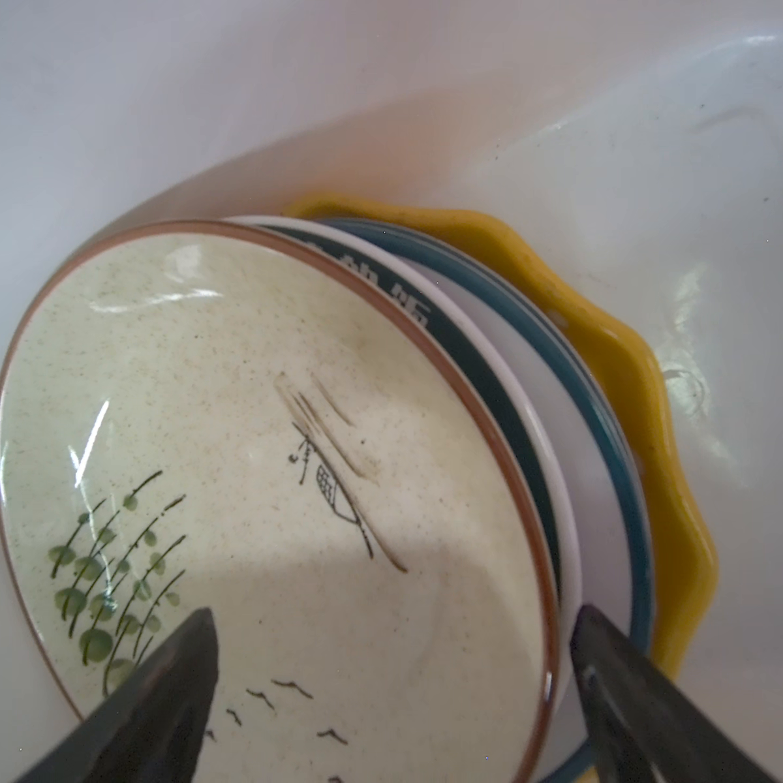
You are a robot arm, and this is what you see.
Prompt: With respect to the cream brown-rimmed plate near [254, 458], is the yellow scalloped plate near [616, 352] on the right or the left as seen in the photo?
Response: right

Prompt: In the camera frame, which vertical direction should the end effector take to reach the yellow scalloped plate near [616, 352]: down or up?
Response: up

